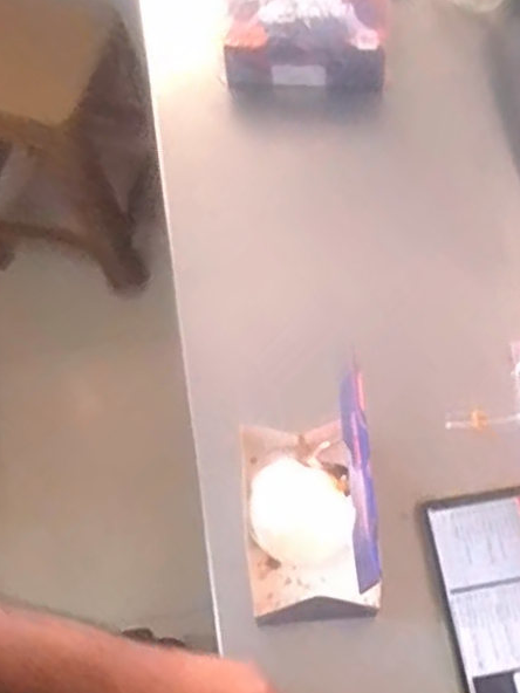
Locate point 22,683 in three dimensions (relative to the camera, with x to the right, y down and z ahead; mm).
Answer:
(-141, 199, 464)

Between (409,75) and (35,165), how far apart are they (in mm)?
978

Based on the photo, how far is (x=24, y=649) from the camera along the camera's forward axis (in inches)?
18.26

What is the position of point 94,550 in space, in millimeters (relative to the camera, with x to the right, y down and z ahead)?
(-359, 443, 1735)

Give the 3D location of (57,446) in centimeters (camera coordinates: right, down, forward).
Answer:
(-43.5, 22.1, 177.2)

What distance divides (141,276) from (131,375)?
0.209 m

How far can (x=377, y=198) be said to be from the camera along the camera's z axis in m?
0.951

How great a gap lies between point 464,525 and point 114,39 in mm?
1364

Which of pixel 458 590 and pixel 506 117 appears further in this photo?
pixel 506 117

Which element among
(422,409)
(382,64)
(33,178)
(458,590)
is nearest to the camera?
(458,590)

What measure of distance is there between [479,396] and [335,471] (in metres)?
0.174

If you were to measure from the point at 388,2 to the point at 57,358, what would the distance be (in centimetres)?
106.7

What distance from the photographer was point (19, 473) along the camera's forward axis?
69.52 inches

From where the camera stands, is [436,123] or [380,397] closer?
[380,397]

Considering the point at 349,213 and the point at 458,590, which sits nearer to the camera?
the point at 458,590

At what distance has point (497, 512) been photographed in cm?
73.3

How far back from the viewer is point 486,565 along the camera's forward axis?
27.86 inches

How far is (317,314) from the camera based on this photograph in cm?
94.6

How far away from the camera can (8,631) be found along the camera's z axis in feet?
1.520

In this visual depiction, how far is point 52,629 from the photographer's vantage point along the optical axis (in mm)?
469

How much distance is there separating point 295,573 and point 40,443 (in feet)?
3.807

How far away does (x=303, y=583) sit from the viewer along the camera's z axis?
724 millimetres

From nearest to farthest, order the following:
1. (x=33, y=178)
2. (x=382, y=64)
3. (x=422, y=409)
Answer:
1. (x=422, y=409)
2. (x=382, y=64)
3. (x=33, y=178)
